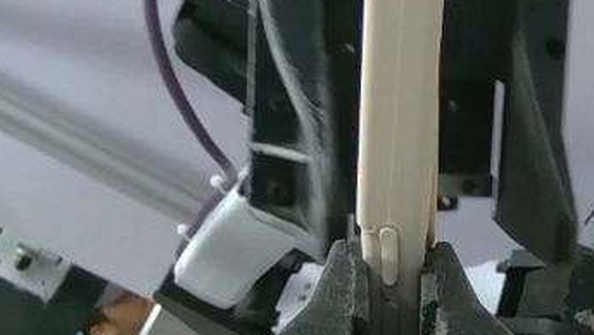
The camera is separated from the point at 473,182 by 28 centimetres.
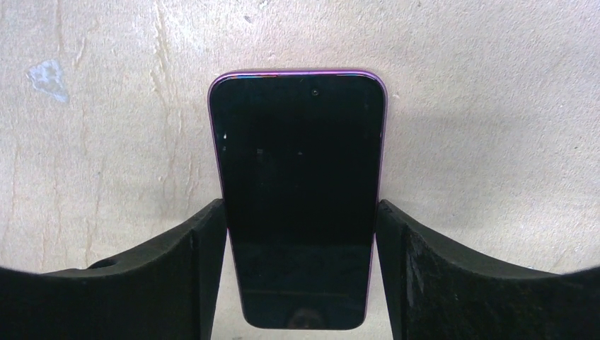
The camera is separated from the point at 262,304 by 17 centimetres.
